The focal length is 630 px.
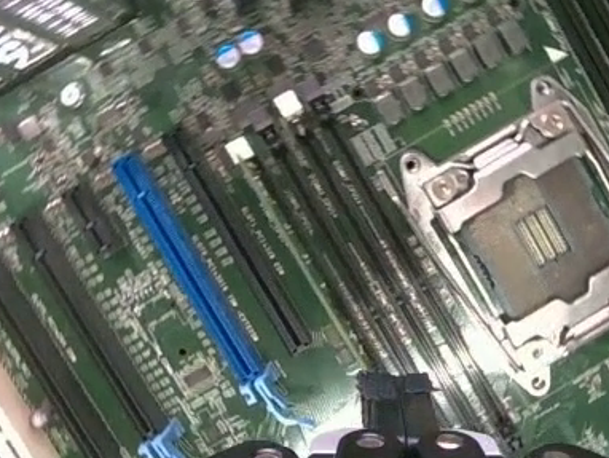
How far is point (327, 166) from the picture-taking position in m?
0.229

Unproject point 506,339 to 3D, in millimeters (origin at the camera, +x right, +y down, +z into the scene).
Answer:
(76, 41, 231)

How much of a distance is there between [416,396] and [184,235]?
0.397ft

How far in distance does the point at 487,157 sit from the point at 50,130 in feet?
0.521

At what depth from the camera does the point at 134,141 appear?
0.234 metres

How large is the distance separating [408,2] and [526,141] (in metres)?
0.067

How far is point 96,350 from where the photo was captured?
0.232m

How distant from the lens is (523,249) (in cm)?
22.6

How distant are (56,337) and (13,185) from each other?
2.26 inches

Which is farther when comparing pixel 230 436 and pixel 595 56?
pixel 230 436

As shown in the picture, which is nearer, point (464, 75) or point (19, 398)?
point (464, 75)

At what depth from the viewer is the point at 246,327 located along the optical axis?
0.779ft

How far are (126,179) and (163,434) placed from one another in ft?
0.298

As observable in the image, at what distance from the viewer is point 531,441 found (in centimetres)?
23.4

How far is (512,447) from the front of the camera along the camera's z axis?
23.0cm

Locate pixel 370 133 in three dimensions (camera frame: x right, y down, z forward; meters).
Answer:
(0.025, -0.035, 0.229)

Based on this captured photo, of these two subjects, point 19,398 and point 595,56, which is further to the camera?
point 19,398

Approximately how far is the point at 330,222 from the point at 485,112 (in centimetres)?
7.0

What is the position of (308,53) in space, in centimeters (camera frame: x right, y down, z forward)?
(0.2, -6.4, 22.7)

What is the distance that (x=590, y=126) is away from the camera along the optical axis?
22.3cm

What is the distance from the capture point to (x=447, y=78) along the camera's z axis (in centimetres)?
21.9
